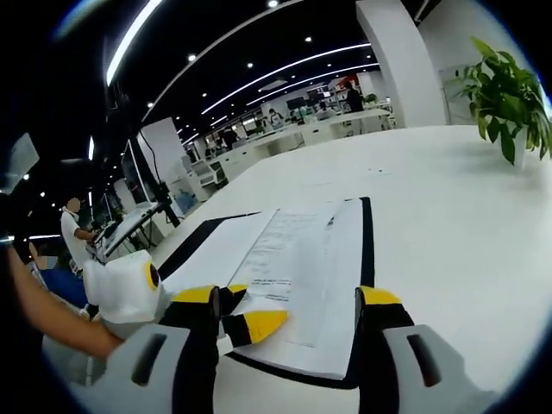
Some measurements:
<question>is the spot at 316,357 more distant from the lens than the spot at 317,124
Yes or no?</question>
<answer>no</answer>
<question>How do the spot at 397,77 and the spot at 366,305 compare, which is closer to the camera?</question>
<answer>the spot at 366,305</answer>
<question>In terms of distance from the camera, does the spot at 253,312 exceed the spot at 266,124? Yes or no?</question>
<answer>no</answer>
